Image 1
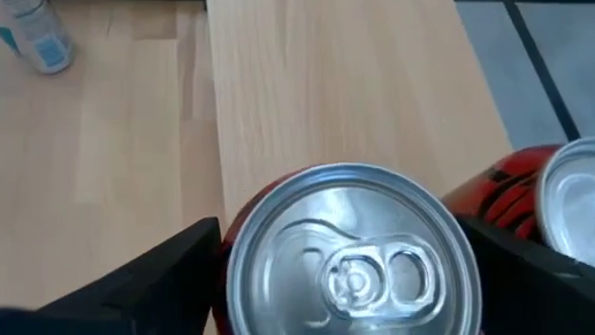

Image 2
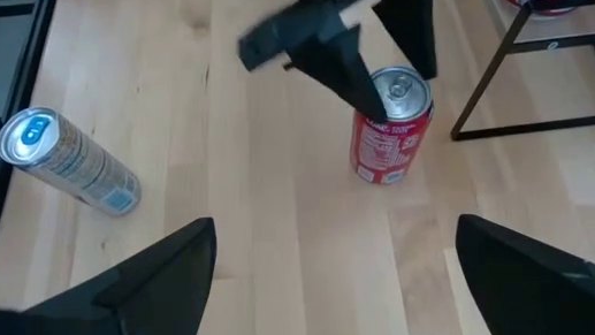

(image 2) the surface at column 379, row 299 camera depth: 349 mm
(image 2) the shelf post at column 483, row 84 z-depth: 332 mm
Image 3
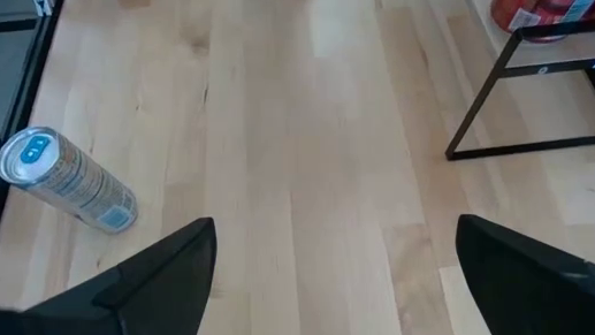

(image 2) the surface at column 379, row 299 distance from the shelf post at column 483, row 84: 218 mm
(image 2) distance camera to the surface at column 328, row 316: 346 mm
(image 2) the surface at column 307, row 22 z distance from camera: 202 mm
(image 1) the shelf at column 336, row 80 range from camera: 253 mm
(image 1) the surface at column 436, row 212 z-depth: 86 mm
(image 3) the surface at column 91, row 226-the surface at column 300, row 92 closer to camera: the surface at column 91, row 226
